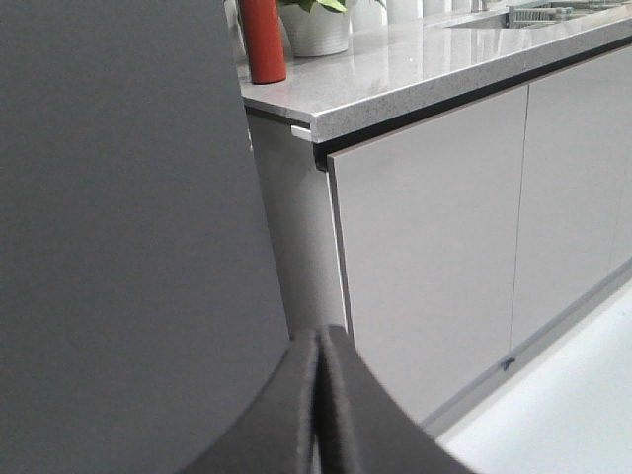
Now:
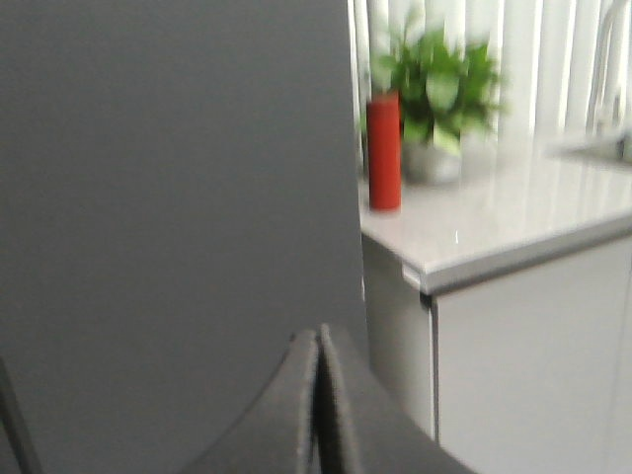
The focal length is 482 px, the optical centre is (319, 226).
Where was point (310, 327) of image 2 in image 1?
[171, 169]
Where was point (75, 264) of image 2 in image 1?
out of view
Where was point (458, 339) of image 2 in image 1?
[359, 198]
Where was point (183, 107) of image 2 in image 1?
out of view
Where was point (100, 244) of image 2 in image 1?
out of view
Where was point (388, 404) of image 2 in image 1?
on the gripper
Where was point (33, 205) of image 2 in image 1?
out of view
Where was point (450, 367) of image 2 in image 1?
[355, 231]
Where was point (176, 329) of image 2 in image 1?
out of view
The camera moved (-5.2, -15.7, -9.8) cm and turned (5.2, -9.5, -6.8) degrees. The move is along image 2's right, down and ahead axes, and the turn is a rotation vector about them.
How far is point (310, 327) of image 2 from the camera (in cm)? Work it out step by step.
Same point in image 1: (171, 169)
Lens distortion: small
Corrected for the turn = (171, 169) rotated by (-5.2, 9.5, 6.8) degrees = (260, 202)
Shift in y = 202 - 327 = -125 px
Pixels from centre = 202 - 226 = -24 px
Depth = (focal length · move down - pixels from centre · move ahead) / shift = (482 · (-15.7) - (-24) · (-9.8)) / (-125) = (-7567.4 - 235.2) / (-125) = -7802.6 / (-125) = 62.4 cm
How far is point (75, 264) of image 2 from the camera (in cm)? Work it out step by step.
Same point in image 1: out of view, so can't triangulate
Depth by eye ≈ 49.0 cm
